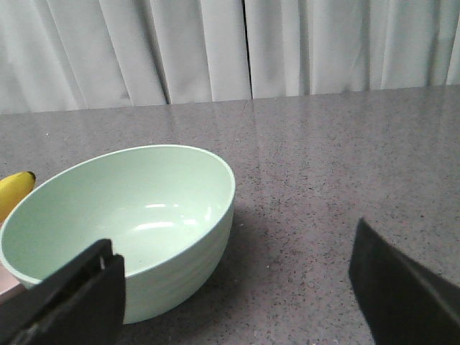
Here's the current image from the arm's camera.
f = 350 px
Can you tell me the distance from the gripper's fingers to the green bowl @ (129, 223)? A rough figure will do. 30 cm
